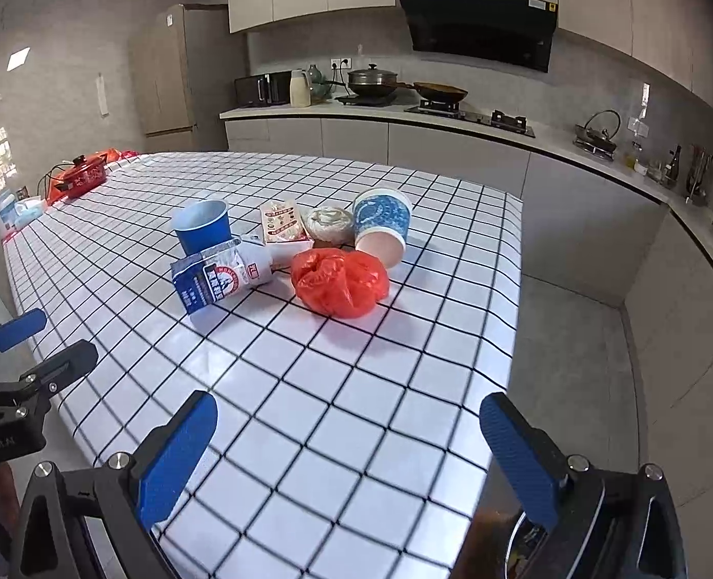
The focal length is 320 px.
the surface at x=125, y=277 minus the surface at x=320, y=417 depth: 0.128 meters
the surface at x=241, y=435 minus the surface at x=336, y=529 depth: 0.046 meters
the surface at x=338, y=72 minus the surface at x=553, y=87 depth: 0.556 meters
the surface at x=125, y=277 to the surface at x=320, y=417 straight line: 0.326 meters
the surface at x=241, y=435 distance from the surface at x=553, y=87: 2.119 meters
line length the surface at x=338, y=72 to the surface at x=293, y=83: 0.472 meters
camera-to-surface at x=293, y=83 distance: 1.590 meters
